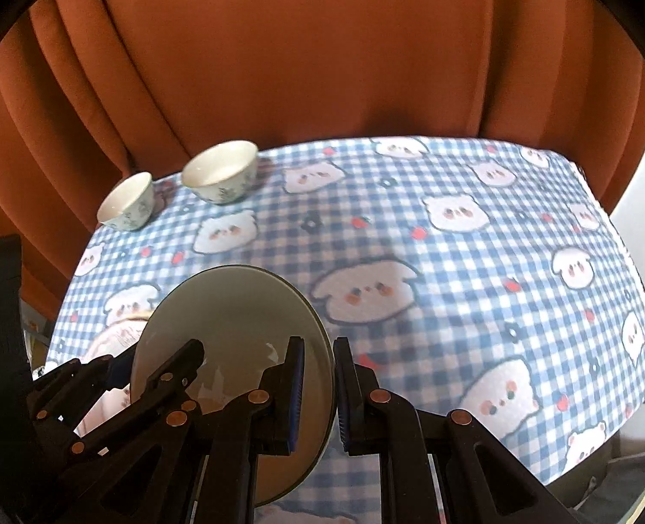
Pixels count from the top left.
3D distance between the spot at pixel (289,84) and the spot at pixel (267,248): 289 millimeters.
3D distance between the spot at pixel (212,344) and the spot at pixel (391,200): 313 millimeters.
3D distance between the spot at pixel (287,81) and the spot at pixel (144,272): 385 millimeters.
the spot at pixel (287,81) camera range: 368 millimeters.
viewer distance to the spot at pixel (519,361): 212 millimeters.
